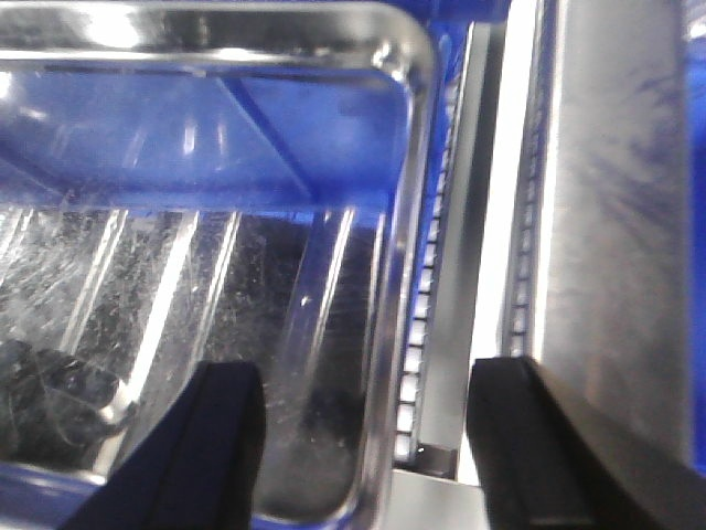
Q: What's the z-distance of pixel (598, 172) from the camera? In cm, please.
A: 19.5
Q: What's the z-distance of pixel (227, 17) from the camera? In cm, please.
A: 22.1
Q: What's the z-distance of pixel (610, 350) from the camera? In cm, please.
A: 18.2
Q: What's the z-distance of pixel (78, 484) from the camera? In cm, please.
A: 19.4
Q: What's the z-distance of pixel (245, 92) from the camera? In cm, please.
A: 24.6
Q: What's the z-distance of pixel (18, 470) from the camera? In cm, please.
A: 20.2
